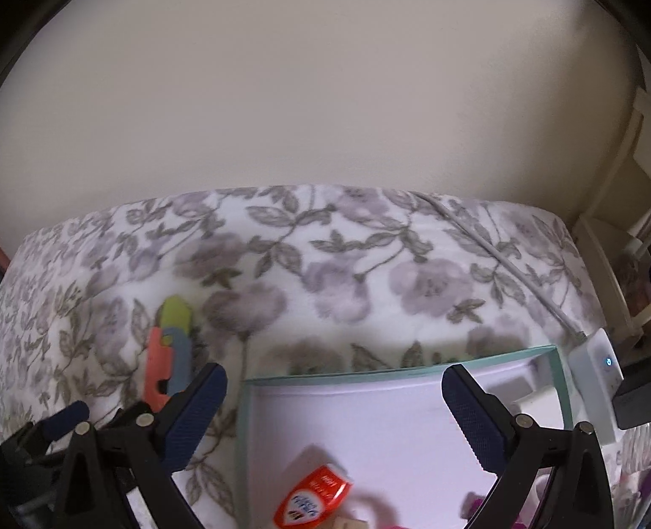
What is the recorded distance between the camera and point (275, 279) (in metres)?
0.218

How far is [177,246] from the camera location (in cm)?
25.0

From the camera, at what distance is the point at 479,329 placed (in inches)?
7.09

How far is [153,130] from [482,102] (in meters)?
0.398

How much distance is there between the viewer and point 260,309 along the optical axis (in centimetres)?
20.1

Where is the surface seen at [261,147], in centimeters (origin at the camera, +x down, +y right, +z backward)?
(-13.8, -7.5, -28.0)

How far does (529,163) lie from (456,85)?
0.494ft

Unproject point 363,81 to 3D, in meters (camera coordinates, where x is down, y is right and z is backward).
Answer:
(-0.190, 0.038, -0.218)

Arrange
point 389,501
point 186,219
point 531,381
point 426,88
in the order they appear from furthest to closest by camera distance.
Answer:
point 186,219 > point 426,88 > point 531,381 > point 389,501

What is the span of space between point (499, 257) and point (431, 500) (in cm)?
22.4

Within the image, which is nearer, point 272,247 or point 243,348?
point 243,348

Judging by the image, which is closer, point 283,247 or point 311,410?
point 311,410

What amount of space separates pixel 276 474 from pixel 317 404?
0.057 metres

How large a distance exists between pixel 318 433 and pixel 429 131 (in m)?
0.307

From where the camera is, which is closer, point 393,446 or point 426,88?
point 393,446

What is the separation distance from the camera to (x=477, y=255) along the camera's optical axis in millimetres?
226

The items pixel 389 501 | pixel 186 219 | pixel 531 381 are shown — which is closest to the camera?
pixel 389 501

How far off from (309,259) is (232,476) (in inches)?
7.29

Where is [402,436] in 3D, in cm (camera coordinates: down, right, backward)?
(11.0, 5.0, -13.6)

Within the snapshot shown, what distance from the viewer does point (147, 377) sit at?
14.9 centimetres

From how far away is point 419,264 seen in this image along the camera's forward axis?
221 millimetres

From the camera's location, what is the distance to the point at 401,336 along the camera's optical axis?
0.598 feet

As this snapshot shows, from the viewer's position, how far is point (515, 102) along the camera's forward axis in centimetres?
19.8
